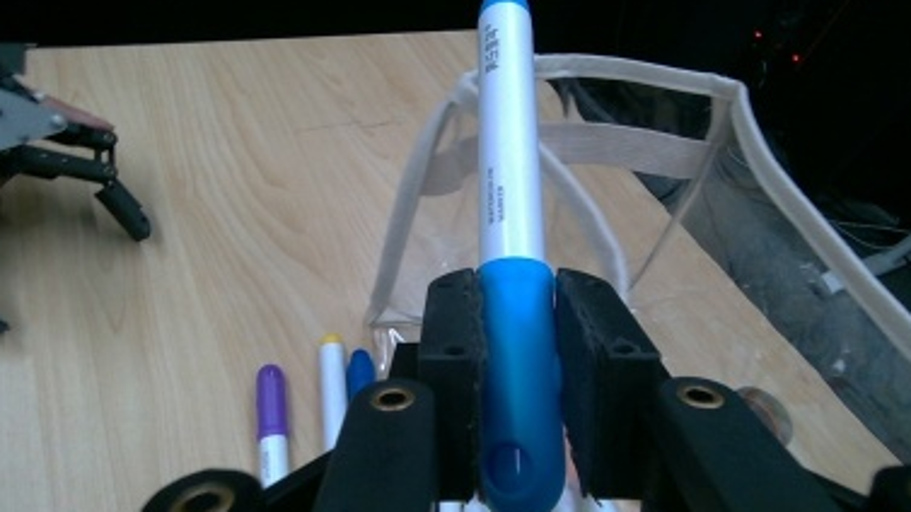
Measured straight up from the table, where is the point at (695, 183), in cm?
Approximately 14.5cm.

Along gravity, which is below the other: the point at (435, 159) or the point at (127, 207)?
The point at (127, 207).

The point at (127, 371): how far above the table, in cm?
Approximately 0.0cm.

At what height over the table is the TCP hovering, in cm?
Approximately 22.8cm.

